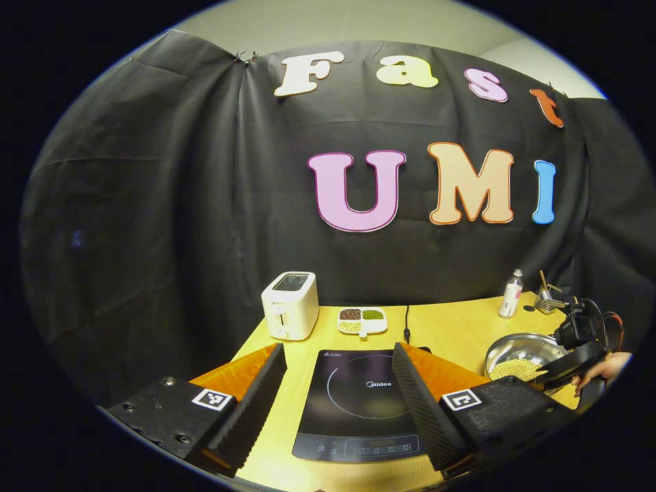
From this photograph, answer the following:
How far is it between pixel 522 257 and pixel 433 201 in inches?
18.10

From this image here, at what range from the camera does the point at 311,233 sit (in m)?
0.75

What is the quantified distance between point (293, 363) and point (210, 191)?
67.9 centimetres

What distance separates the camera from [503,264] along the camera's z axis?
0.62m

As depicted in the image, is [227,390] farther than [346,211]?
No

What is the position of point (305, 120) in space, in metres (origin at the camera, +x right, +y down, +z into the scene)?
(-0.086, -0.506, 0.657)

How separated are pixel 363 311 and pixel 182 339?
634mm

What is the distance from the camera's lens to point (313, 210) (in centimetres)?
73.2

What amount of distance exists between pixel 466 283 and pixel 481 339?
0.27 metres

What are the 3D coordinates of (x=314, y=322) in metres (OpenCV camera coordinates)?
(-0.044, 0.275, 0.651)

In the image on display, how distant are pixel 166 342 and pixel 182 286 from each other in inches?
8.53

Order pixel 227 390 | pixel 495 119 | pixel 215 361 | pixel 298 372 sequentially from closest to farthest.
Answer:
pixel 227 390 < pixel 298 372 < pixel 495 119 < pixel 215 361

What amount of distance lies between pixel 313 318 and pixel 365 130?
0.71m

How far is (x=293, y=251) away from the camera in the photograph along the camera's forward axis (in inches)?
30.71

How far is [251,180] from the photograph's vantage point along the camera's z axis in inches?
29.45

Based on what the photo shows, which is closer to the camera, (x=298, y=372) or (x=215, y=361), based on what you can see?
(x=298, y=372)

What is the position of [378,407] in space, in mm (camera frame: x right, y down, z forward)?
(85, 327, 279)

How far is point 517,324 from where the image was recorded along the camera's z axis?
472 mm

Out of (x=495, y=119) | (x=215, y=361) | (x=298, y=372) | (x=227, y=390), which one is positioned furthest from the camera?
(x=215, y=361)

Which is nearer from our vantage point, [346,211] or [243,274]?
[346,211]

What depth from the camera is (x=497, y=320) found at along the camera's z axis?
1.746ft

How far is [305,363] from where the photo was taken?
46.7 cm

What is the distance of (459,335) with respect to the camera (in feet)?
1.68
